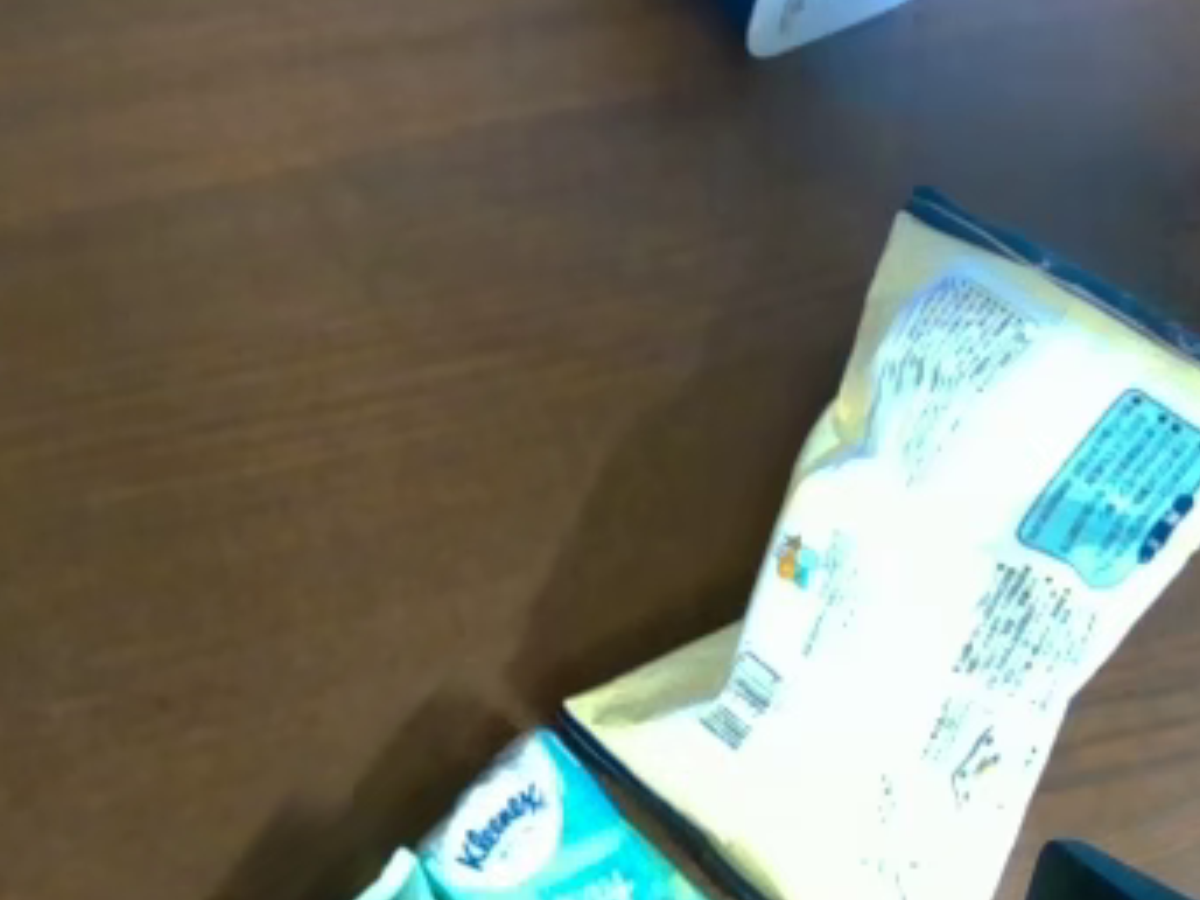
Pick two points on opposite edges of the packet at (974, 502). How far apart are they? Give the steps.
Real size ≈ 20.5 cm
Edges: (734, 885), (1109, 289)
Size in the image = √((1109 - 734)² + (885 - 289)²) = 704 px
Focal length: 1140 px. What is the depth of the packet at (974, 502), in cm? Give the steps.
Distance from the camera = focal length · real size / size in the image = 1140 · 20.5 / 704 = 33.2 cm
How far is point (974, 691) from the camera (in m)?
0.325
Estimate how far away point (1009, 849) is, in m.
0.322
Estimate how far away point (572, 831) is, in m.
0.302
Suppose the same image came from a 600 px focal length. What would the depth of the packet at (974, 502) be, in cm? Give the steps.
Distance from the camera = focal length · real size / size in the image = 600 · 20.5 / 704 = 17.5 cm
